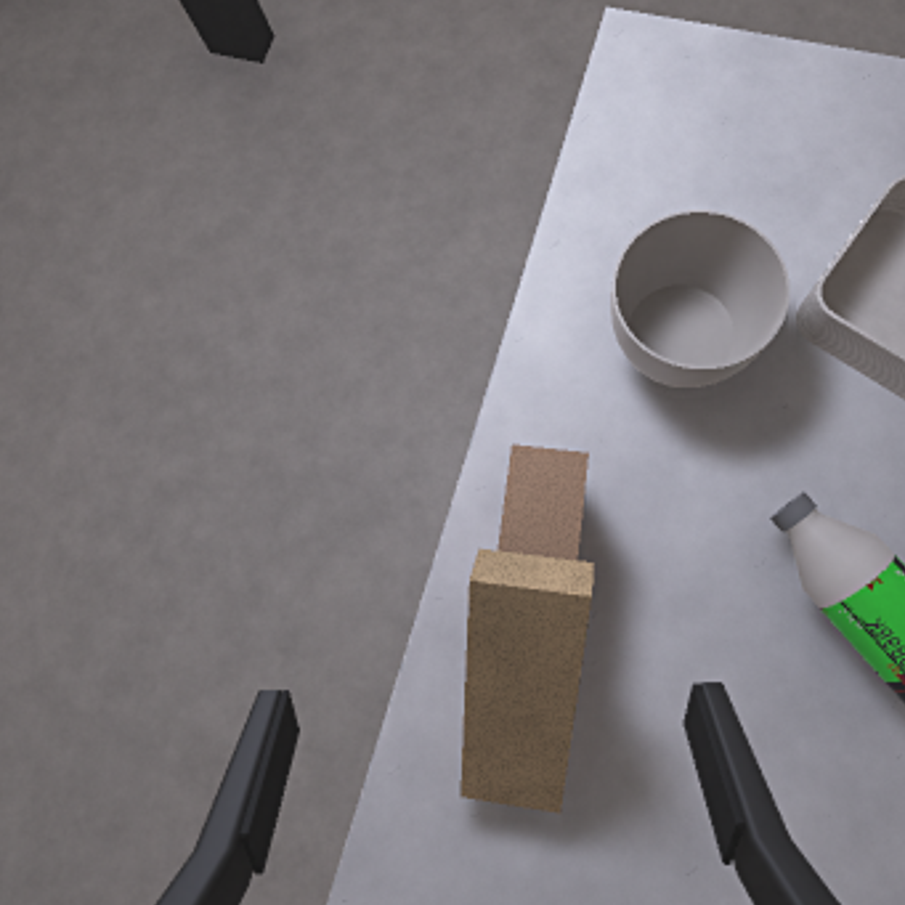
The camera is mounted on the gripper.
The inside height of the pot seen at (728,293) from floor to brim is 0.076 metres.
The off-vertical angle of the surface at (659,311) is 90°.
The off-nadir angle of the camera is 17°.
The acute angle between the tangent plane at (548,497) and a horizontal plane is 0°.
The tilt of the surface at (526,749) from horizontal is 40°.
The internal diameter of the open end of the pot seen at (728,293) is 0.118 metres.
